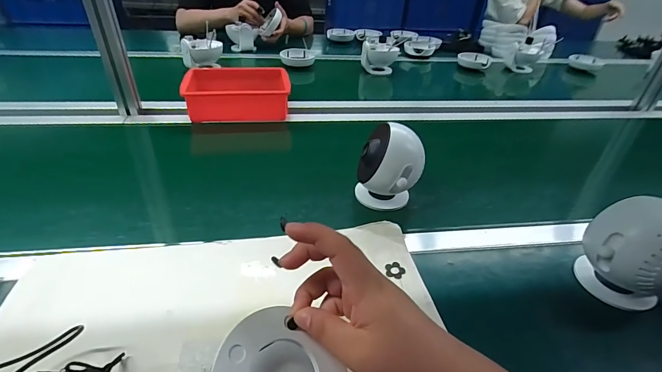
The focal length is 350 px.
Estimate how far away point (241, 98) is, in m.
0.82
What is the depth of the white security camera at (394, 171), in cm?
57.3
